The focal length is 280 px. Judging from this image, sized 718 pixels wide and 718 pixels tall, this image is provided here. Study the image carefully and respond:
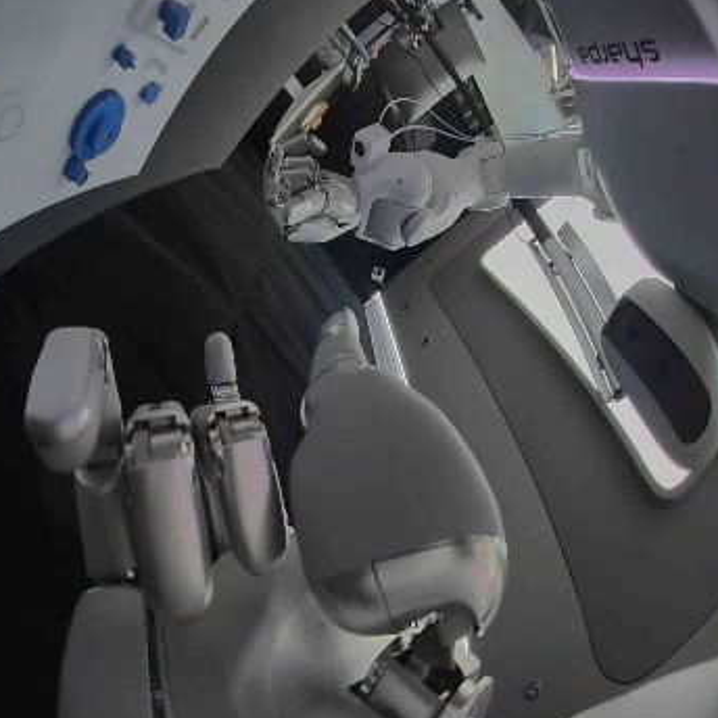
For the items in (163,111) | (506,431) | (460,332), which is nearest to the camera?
(163,111)

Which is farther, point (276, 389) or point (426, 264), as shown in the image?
point (426, 264)

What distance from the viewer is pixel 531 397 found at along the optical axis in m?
1.446

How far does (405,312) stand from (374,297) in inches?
24.37

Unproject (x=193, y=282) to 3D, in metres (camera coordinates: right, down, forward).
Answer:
(-0.517, -0.203, 0.774)

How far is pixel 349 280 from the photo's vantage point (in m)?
3.185

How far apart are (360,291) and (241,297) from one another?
2345mm

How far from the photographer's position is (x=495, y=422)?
1515 millimetres

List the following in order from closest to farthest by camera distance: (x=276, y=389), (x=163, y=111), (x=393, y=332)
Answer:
(x=163, y=111)
(x=276, y=389)
(x=393, y=332)

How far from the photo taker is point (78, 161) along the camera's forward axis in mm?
144

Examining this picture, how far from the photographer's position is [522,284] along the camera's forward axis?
1.889 metres

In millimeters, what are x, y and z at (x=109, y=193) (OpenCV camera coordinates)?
(-315, -186, 248)

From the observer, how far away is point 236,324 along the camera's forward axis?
0.909 meters

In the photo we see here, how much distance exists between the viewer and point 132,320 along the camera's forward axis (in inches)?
20.21

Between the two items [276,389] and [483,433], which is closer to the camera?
[276,389]

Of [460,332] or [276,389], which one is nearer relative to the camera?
[276,389]

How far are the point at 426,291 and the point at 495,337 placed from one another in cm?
103.4

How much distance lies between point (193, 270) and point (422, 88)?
1.345 m

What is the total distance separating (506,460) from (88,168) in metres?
1.672

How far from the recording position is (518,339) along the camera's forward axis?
171.9 centimetres

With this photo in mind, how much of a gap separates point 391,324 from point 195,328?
89.52 inches

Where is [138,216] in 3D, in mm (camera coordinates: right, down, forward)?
(-648, -368, 639)

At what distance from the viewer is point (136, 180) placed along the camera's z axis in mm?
300
